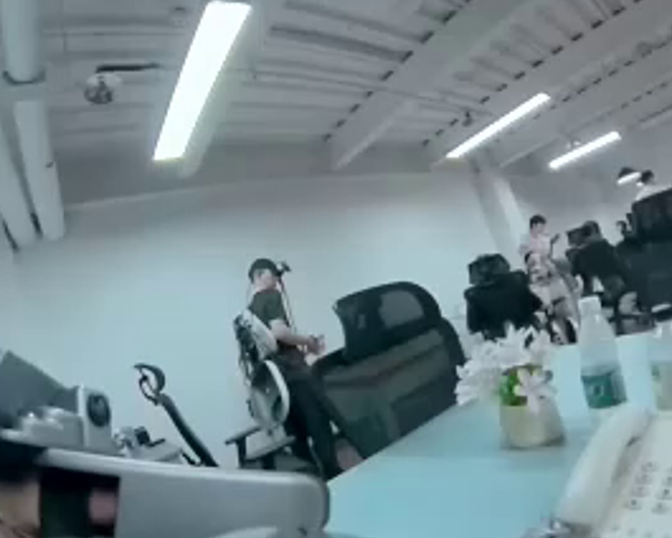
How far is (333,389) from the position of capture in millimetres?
890

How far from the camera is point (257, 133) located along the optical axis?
3.553 meters

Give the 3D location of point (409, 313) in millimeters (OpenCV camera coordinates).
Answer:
(206, 121, 1058)

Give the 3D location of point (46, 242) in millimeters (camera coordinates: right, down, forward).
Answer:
(-2243, -279, 2563)

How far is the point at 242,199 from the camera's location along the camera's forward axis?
11.309ft

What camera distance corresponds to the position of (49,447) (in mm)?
102

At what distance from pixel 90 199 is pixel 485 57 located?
3731 mm

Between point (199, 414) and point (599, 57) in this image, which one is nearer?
point (199, 414)

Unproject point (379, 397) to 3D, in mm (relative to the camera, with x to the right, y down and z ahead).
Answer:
(113, 322, 931)

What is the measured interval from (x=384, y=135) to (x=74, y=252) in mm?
3291

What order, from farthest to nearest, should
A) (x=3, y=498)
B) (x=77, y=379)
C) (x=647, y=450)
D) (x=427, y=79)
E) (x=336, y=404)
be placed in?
(x=427, y=79) > (x=77, y=379) > (x=336, y=404) > (x=647, y=450) > (x=3, y=498)

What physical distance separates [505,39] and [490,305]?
2.463 meters

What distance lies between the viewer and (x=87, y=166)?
110.89 inches

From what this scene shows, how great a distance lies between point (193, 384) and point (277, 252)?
137.6 centimetres

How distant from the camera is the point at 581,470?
0.367 metres

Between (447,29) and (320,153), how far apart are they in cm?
172.3

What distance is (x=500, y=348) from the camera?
631mm

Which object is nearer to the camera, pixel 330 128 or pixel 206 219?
pixel 206 219

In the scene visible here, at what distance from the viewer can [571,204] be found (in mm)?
4981

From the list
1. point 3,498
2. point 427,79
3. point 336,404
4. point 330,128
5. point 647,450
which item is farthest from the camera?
point 330,128

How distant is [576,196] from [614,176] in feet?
2.357

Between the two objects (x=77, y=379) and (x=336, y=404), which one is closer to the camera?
(x=336, y=404)

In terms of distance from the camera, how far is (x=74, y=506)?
9.6 centimetres
